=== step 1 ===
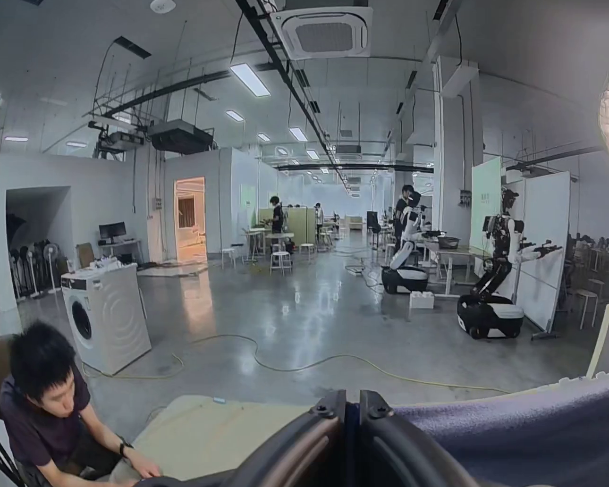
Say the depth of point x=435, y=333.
2.41 metres
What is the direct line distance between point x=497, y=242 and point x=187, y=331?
3.44 metres
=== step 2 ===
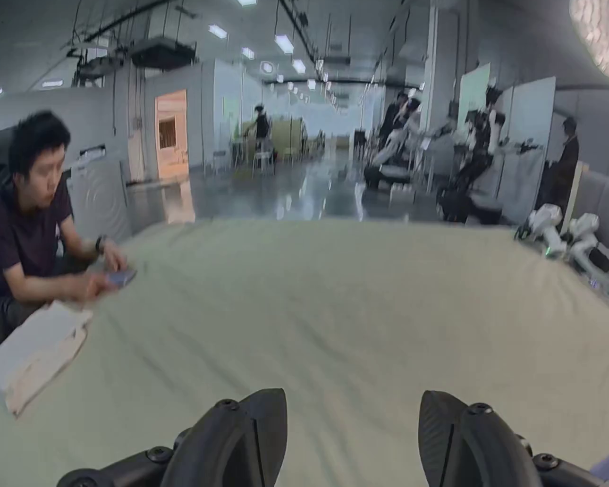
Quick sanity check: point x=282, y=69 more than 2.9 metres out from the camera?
yes
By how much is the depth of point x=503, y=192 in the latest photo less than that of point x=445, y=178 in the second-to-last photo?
2.43 metres
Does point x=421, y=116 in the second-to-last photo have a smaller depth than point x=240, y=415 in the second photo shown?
no
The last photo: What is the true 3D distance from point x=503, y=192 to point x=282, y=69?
6.17 metres
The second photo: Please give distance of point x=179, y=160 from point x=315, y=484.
7.55 metres
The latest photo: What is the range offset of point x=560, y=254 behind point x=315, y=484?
0.46 metres
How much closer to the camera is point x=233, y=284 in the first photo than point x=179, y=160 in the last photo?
1.81 metres
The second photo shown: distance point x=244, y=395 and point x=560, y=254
1.07 metres
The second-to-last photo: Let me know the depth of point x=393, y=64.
5.20 metres
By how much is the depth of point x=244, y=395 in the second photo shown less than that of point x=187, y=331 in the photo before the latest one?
2.43 metres
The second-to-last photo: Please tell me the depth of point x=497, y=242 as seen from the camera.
2.20 metres
